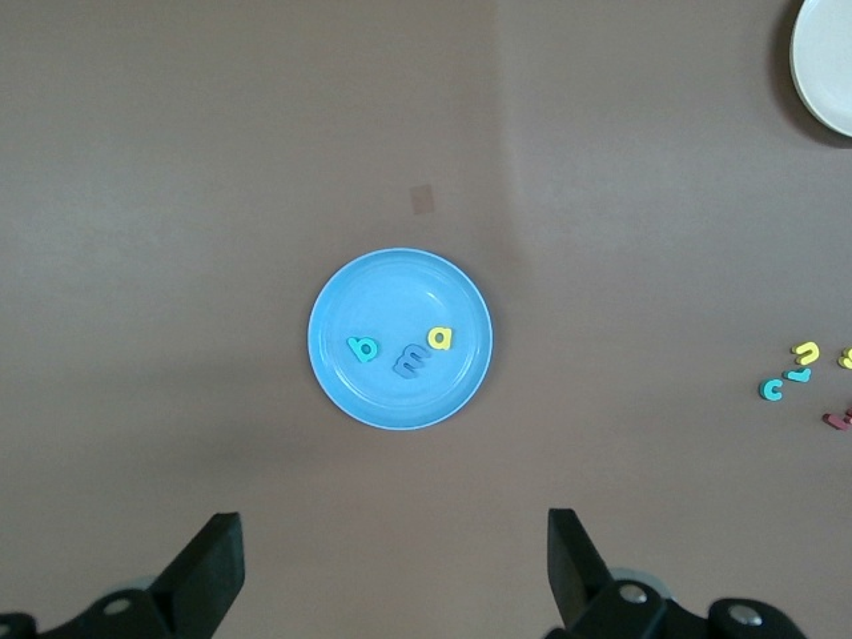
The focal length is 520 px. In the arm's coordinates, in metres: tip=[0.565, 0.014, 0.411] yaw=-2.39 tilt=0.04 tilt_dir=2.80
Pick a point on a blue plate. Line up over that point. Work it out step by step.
Blue plate: at (401, 322)
Going straight down, the gripper lands at: (415, 336)
Offset right in the picture ≈ -0.015 m
Offset up in the picture ≈ 0.016 m
Picture right, in the arm's axes = (cos(yaw), sin(yaw)) = (cos(-2.39), sin(-2.39)) = (-0.731, -0.683)
Picture up, in the arm's axes = (-sin(yaw), cos(yaw)) = (0.683, -0.731)
Move = offset right × picture right + offset up × picture up = -0.015 × (-0.731, -0.683) + 0.016 × (0.683, -0.731) = (0.022, -0.001) m
Target = tip + move = (0.565, 0.014) + (0.022, -0.001) = (0.587, 0.013) m
Length of the move = √(0.022² + (-0.001)²) = 0.022 m
Already lined up (within 0.02 m)? 0.022 ≥ 0.02, so no
